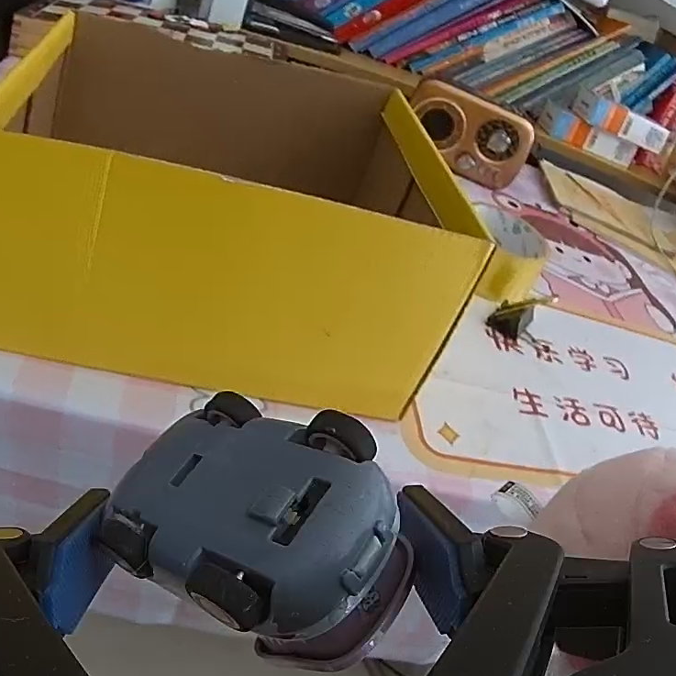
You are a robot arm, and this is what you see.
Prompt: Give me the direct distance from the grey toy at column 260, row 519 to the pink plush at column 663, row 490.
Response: ~11.6 centimetres.

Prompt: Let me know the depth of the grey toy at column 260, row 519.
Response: ~11.2 centimetres.

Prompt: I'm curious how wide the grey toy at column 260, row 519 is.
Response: ~5.6 centimetres.

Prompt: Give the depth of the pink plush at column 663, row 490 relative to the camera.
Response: ~15.6 centimetres.

